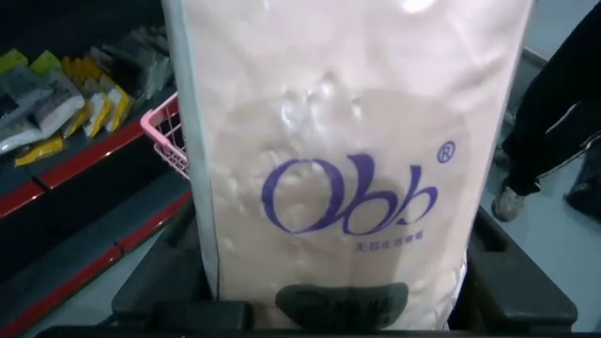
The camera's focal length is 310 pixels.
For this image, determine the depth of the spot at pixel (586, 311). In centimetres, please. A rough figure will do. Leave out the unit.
120

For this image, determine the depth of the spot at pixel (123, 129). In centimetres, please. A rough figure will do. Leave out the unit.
82

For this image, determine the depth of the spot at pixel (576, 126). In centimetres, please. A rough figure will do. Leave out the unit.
110

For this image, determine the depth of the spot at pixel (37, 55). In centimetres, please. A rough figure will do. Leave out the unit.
82

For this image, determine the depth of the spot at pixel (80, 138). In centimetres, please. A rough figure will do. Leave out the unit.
78

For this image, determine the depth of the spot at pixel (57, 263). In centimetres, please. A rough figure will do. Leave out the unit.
101

